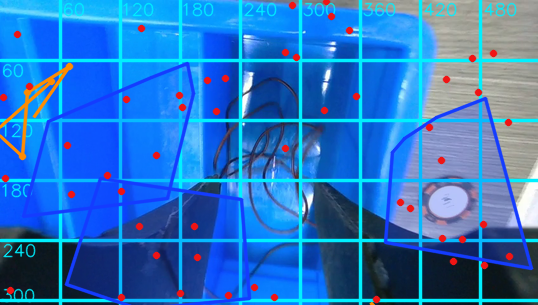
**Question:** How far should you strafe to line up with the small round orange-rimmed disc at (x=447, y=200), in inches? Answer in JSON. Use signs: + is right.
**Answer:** {"right_in": 5.4}

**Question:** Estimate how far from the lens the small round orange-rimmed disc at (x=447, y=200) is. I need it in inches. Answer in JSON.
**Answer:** {"estimate_in": 8.1}

